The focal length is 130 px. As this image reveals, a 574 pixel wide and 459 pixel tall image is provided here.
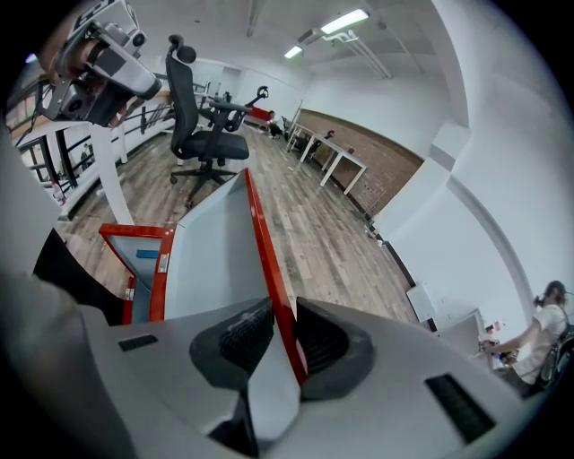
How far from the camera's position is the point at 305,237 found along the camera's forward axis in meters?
1.248

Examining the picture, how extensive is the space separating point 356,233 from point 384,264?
1.880 ft

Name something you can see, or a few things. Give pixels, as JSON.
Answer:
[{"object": "grey panel", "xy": [211, 251]}]

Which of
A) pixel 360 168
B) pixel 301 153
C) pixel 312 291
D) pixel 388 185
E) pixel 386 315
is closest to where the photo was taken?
pixel 312 291

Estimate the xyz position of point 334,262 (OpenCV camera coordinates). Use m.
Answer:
(0.461, 0.272, 1.192)

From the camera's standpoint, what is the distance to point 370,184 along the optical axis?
226.4cm

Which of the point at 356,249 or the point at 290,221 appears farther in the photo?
the point at 356,249

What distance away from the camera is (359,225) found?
2003 millimetres

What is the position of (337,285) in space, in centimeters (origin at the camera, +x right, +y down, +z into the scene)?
(42.9, 42.9, 102.1)

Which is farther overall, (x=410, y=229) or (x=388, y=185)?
(x=388, y=185)

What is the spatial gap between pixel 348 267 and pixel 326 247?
29.6 centimetres

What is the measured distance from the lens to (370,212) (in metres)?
2.270

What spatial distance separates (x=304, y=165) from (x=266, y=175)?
5.207 feet

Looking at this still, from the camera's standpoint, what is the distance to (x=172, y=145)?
0.684 meters

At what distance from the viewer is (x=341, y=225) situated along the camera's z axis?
173.1 cm

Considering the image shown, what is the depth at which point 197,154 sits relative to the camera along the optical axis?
0.747 meters

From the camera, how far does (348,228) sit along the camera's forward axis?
1772 millimetres

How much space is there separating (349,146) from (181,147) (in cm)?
322.7
